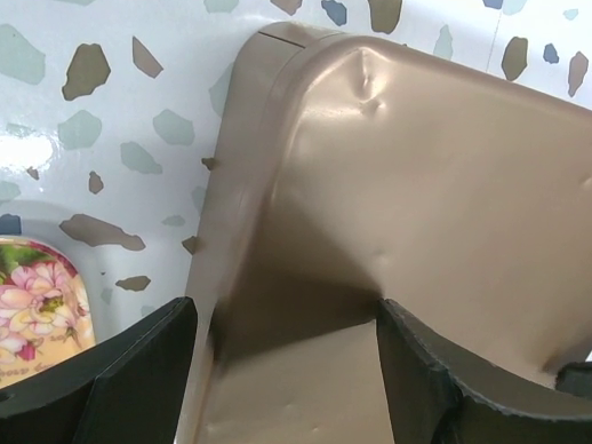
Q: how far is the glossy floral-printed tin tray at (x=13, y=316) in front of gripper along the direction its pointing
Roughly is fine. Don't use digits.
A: one centimetre
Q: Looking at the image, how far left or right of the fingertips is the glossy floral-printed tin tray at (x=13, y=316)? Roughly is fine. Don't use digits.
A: left by eleven centimetres
